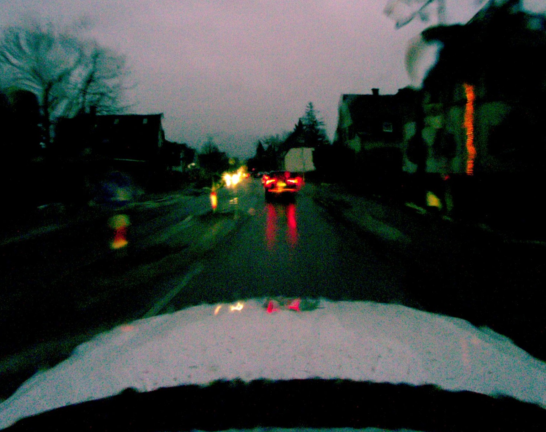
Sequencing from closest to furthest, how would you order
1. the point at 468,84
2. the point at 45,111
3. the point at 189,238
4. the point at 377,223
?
the point at 189,238, the point at 377,223, the point at 468,84, the point at 45,111

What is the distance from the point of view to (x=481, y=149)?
16.2m

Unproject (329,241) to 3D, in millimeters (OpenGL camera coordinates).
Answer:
(1210, -540, -7594)

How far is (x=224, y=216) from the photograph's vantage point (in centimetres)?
1186

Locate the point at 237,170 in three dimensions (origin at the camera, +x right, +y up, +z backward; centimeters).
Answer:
(-129, 157, -1207)

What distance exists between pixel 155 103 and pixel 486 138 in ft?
53.7

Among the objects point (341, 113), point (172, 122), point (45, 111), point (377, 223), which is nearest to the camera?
point (172, 122)

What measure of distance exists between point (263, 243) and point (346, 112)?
117 ft

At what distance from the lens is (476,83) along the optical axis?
52.0 feet

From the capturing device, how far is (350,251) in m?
6.74

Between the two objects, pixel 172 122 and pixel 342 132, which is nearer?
pixel 172 122

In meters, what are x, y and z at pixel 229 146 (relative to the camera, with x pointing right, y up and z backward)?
(-1.56, 2.39, -11.99)

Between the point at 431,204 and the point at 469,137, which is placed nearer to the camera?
the point at 431,204

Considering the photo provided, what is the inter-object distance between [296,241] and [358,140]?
102 feet

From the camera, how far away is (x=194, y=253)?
6497mm

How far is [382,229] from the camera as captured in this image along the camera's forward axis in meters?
8.74

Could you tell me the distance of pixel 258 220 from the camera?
11.2 m

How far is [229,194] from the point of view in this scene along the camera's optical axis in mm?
12107

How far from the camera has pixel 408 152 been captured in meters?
23.9

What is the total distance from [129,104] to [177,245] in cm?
1798

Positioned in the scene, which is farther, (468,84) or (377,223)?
(468,84)

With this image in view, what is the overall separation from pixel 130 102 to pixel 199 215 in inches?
523

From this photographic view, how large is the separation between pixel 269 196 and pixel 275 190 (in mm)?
456
